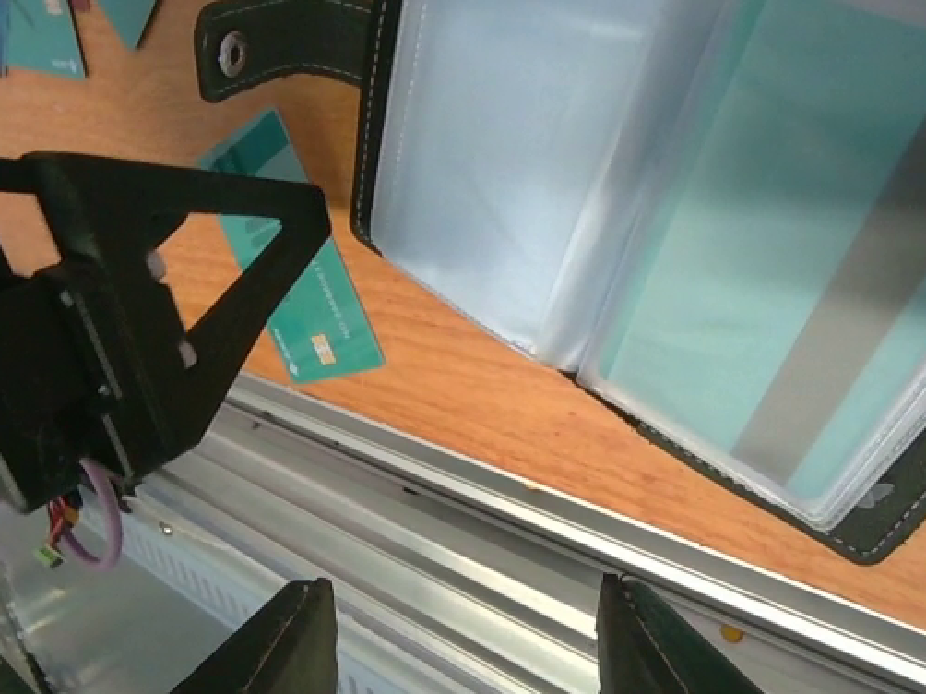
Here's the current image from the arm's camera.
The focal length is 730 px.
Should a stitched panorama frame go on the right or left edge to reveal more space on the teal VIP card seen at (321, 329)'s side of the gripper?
left

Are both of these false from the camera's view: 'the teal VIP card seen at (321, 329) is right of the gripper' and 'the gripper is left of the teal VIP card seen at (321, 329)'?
yes

